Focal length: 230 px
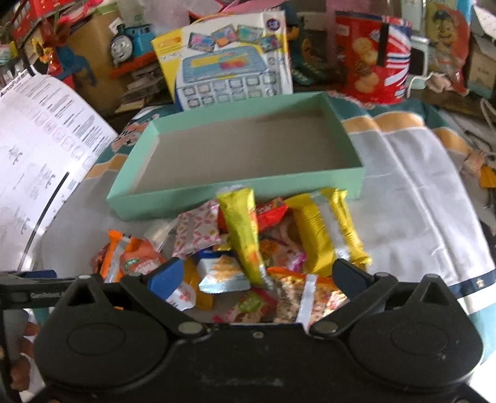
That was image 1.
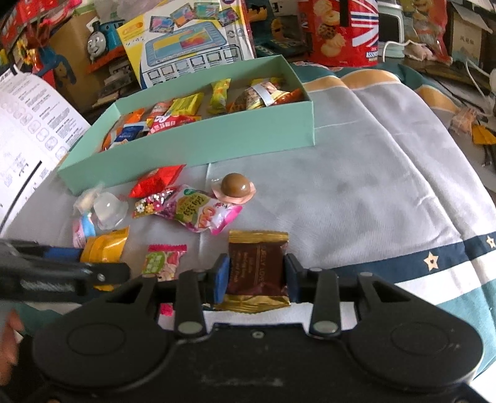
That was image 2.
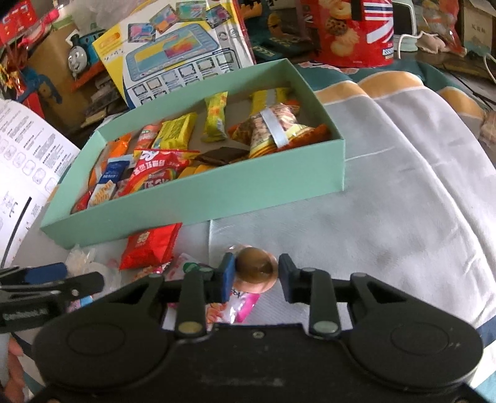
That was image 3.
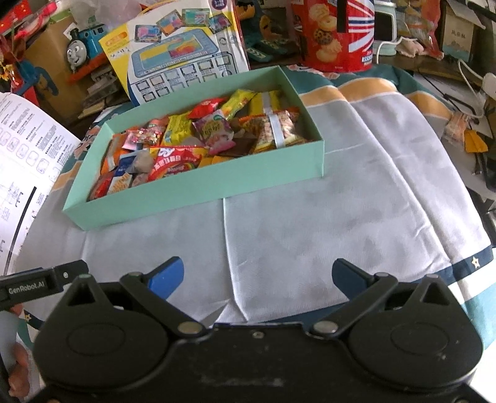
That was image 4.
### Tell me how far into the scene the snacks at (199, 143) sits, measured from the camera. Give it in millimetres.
About 322 mm

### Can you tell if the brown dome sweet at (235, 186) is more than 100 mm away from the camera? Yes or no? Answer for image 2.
Yes

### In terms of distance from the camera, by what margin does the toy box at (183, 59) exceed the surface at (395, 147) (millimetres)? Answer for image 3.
About 160 mm

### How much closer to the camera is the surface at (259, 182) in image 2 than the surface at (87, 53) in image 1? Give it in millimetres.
302 mm

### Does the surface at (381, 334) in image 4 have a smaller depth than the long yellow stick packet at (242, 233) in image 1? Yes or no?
Yes

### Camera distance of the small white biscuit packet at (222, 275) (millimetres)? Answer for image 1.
About 224 mm

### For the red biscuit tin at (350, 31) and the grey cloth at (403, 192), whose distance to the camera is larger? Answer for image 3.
The red biscuit tin

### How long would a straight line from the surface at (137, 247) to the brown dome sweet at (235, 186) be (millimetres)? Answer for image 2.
About 116 mm

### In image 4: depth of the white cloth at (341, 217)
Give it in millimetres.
About 241 mm

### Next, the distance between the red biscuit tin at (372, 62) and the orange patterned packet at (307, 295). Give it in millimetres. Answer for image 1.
About 481 mm

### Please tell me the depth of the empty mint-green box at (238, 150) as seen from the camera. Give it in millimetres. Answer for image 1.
About 412 mm

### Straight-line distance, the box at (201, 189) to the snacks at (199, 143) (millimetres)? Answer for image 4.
About 92 mm

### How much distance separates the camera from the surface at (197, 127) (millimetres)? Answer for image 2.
About 233 mm

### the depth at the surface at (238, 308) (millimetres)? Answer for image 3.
About 152 mm

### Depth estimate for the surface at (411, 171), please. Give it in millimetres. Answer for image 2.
About 204 mm

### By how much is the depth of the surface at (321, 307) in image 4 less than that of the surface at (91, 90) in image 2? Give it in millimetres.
458 mm

